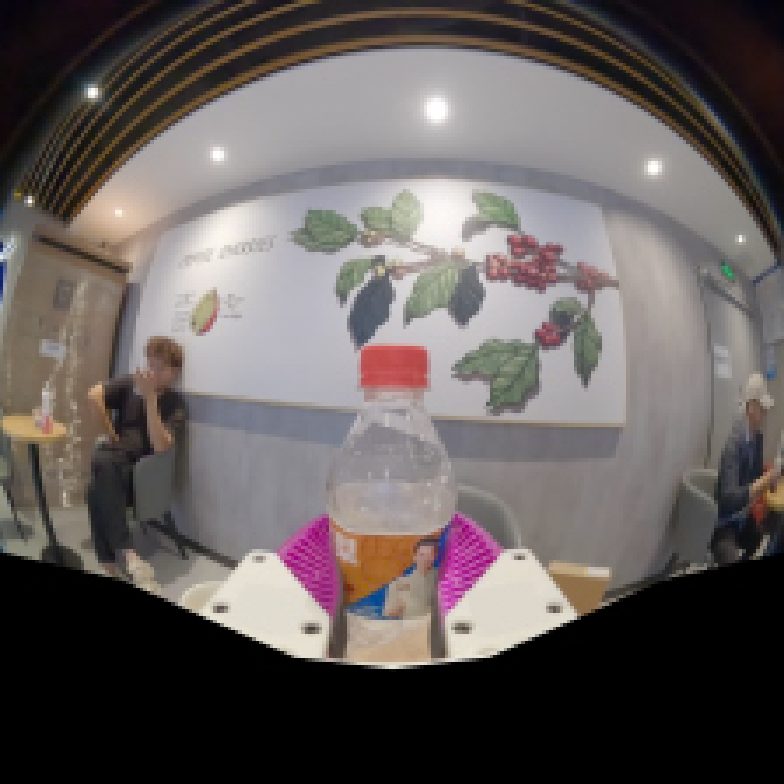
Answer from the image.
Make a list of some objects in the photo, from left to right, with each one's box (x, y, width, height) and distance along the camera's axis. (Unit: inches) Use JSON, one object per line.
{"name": "gray chair", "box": [130, 448, 59, 112], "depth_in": 45.6}
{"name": "coffee plant wall mural", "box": [290, 189, 330, 227], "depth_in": 50.6}
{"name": "gray chair", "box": [458, 483, 64, 67], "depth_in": 38.7}
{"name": "cardboard box", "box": [550, 564, 62, 52], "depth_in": 10.7}

